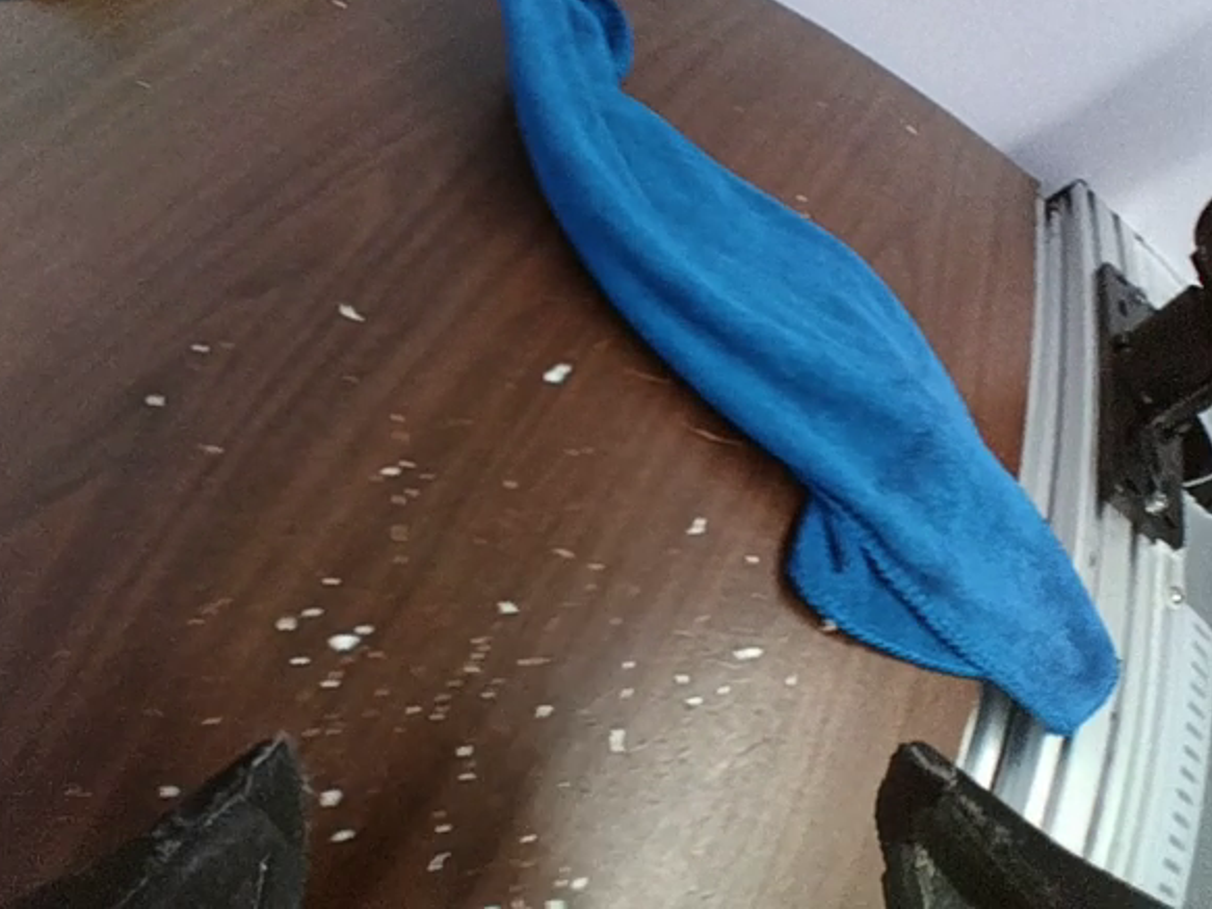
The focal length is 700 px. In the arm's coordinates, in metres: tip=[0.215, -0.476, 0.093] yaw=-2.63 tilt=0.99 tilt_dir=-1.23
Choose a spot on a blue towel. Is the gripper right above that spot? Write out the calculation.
Blue towel: at (926, 554)
Where the gripper would land: (511, 798)
Error right in the picture ≈ 0.128 m
Error up in the picture ≈ 0.071 m
Picture right, in the arm's axes = (cos(yaw), sin(yaw)) = (cos(-2.63), sin(-2.63)) = (-0.872, -0.490)
Picture up, in the arm's axes = (-sin(yaw), cos(yaw)) = (0.490, -0.872)
Move = error right * picture right + error up * picture up = 0.128 * (-0.872, -0.490) + 0.071 * (0.490, -0.872) = (-0.077, -0.125) m
New position = tip + move = (0.215, -0.476) + (-0.077, -0.125) = (0.138, -0.601) m
Distance to move = sqrt((-0.077)^2 + (-0.125)^2) = 0.147 m
Lined up (within 0.02 m)? 0.147 >= 0.02, so no
